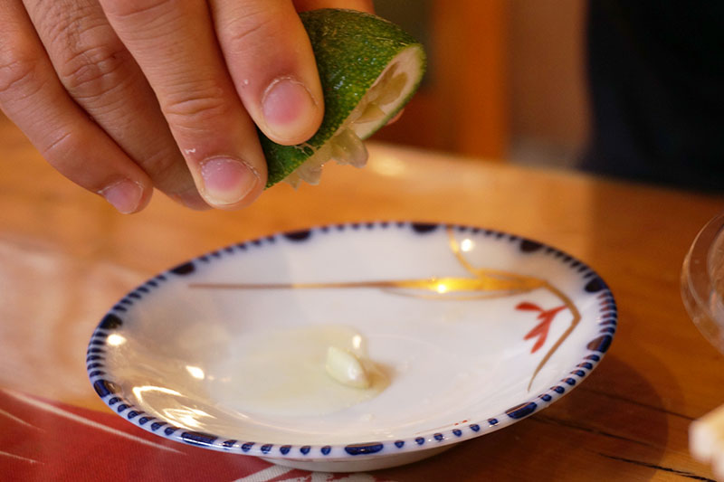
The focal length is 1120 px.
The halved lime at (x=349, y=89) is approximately 0.043 meters in width.
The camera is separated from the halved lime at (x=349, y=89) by 0.245 meters.
